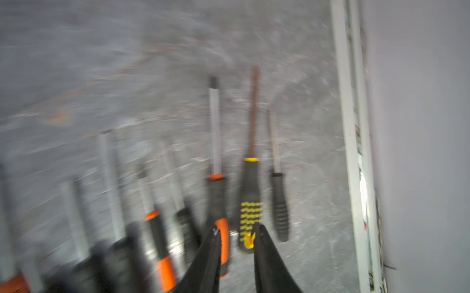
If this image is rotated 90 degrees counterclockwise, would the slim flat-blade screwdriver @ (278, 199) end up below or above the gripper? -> above
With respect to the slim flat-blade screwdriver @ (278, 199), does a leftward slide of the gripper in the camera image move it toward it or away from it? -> away from it
